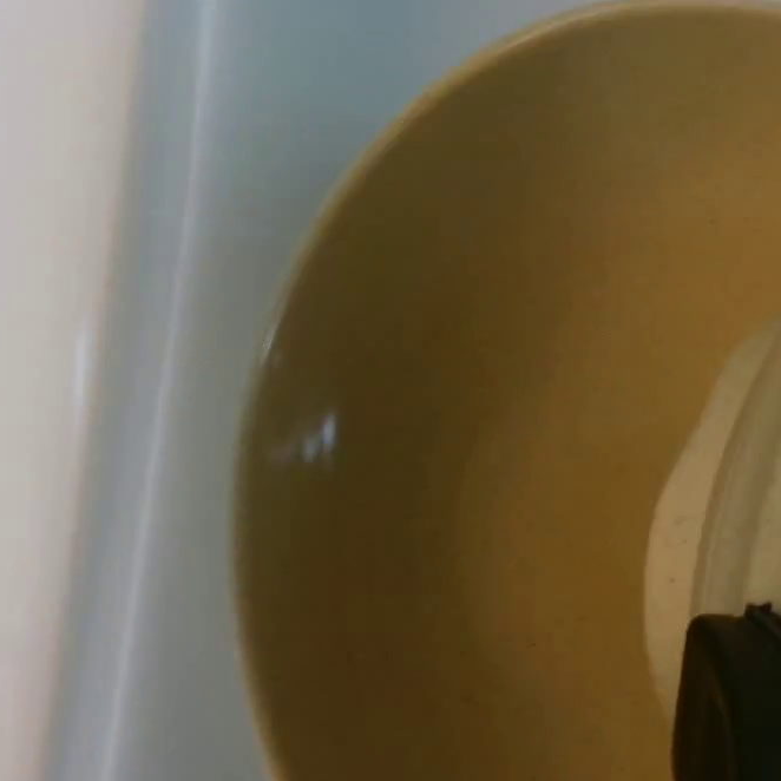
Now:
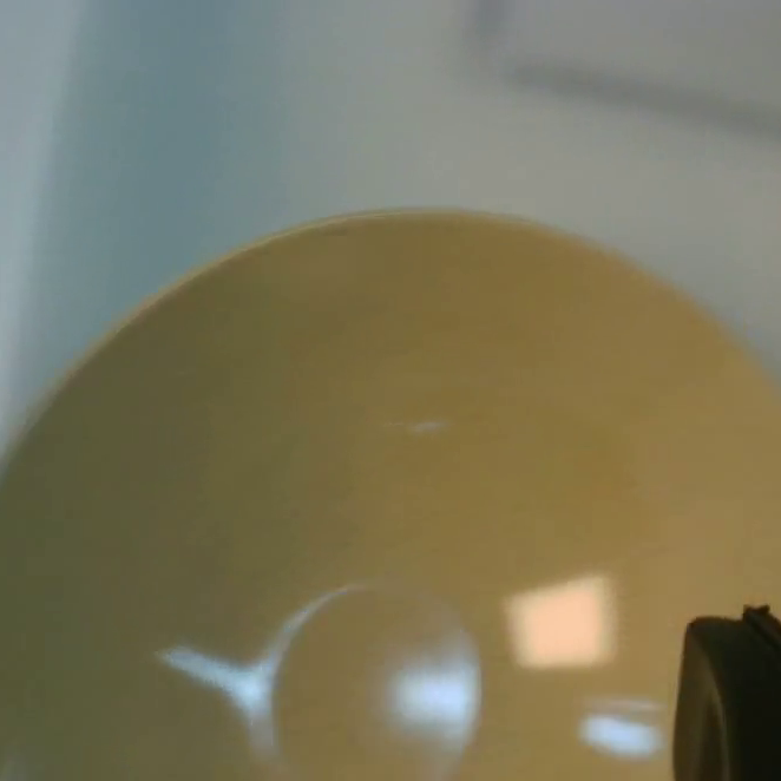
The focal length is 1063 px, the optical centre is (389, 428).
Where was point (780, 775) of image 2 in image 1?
on the gripper
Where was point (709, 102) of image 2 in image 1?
out of view
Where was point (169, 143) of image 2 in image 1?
out of view
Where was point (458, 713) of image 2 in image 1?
hidden
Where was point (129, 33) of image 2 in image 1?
out of view
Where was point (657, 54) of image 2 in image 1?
out of view
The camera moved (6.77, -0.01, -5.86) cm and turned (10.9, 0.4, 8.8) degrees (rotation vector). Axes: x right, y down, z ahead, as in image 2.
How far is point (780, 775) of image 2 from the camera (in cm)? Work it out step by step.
Match in image 1: it moves with the camera, so can't triangulate
Estimated depth ≈ 8.8 cm
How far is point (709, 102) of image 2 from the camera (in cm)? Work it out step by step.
Match in image 1: out of view, so can't triangulate
Estimated depth ≈ 43.1 cm
